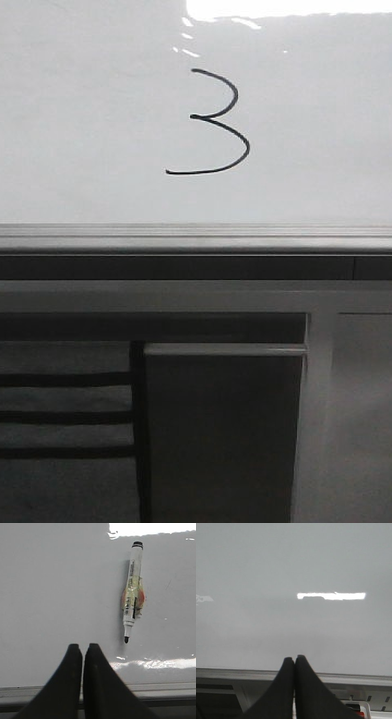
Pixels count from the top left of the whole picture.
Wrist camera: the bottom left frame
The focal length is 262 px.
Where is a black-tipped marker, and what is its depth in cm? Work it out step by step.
Position in the image: (132, 592)
Endpoints: (126, 643), (136, 541)
Size in pixels = √((136 − 126)² + (643 − 541)²) = 102 px
Actual size ≈ 14.1 cm
Distance from the camera = focal length × actual size / size in pixels = 262 × 14.1 / 102 = 36.2 cm
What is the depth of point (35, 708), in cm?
6.7
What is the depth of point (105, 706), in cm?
7.0
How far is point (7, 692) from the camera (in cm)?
31.7
